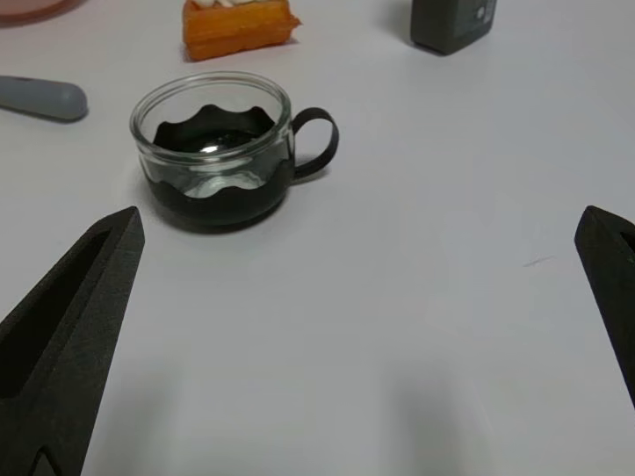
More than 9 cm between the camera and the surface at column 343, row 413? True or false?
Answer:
true
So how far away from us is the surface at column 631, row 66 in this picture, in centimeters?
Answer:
40.1 cm
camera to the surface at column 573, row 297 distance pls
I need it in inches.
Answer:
9.9 in
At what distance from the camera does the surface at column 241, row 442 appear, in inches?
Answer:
8.1 in
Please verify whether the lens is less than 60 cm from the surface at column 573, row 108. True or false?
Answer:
true
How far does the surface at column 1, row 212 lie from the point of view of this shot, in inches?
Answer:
12.0 in
